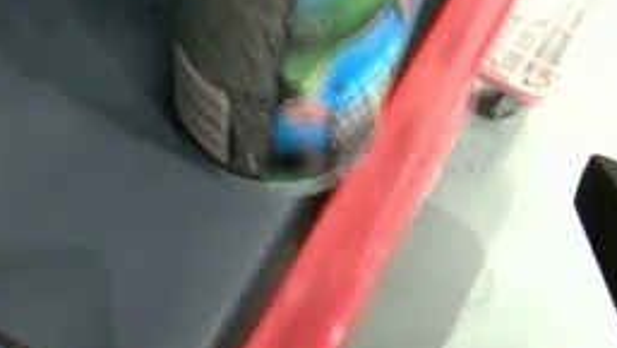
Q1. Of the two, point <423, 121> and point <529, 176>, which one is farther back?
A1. point <529, 176>

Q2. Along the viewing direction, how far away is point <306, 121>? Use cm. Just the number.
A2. 22.5

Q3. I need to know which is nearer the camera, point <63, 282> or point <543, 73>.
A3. point <63, 282>

